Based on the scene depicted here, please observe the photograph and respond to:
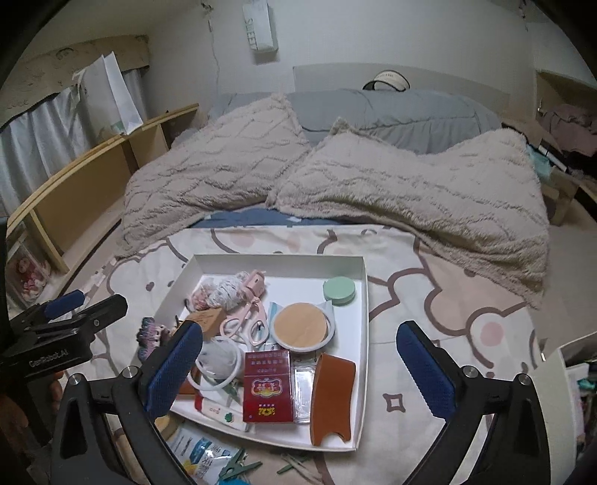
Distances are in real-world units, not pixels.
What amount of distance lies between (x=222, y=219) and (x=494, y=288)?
0.624 m

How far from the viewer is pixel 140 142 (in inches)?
32.25

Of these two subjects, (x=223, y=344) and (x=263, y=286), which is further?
(x=263, y=286)

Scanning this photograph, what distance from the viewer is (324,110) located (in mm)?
686

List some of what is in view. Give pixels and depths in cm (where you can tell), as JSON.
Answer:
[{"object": "white shallow box", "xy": [364, 299], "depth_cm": 30.1}, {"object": "red packet", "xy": [267, 392], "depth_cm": 21.5}, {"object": "green round tin", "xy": [338, 291], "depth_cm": 33.8}, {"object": "blue-white packet", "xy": [203, 457]}]

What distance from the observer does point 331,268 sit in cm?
36.4

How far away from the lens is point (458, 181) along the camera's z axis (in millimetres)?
388

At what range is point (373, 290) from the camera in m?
0.343

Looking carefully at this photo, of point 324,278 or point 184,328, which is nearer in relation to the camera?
point 184,328

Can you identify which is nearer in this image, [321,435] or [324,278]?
[321,435]

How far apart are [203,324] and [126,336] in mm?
188

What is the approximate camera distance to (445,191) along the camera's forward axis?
382mm

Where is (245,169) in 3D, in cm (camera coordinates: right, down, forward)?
(-15.6, -24.8, 60.9)

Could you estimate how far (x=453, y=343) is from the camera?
0.252m

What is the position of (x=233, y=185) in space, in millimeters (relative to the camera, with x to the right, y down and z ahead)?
(-185, -197, 597)

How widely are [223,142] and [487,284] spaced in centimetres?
76.1

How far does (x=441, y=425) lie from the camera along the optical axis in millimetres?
176

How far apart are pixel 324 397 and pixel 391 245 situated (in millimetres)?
281
